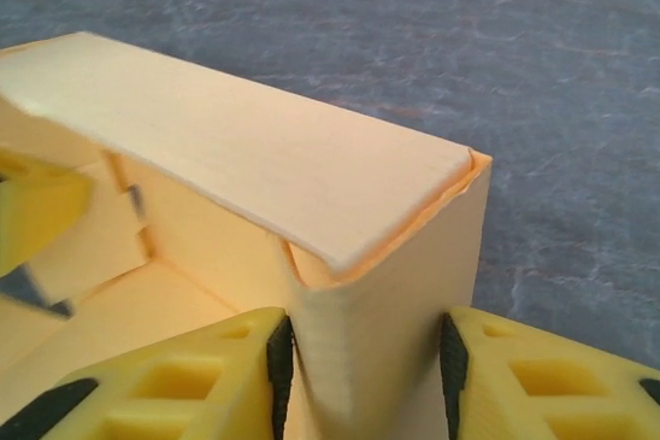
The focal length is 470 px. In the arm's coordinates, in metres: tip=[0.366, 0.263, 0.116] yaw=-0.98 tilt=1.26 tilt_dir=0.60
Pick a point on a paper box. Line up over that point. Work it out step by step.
Paper box: at (245, 194)
Where the gripper would land: (368, 328)
Offset right in the image ~ -0.020 m
Offset up in the image ~ 0.008 m
Image right, in the arm's axes = (cos(yaw), sin(yaw)) = (cos(-0.98), sin(-0.98)) = (0.557, -0.830)
Image up, in the arm's axes = (-sin(yaw), cos(yaw)) = (0.830, 0.557)
Move = offset right * image right + offset up * image up = -0.020 * (0.557, -0.830) + 0.008 * (0.830, 0.557) = (-0.005, 0.021) m
New position = tip + move = (0.366, 0.263) + (-0.005, 0.021) = (0.361, 0.284) m
Distance to move = sqrt((-0.005)**2 + 0.021**2) = 0.022 m
Already lined up (within 0.02 m)? 0.022 >= 0.02, so no
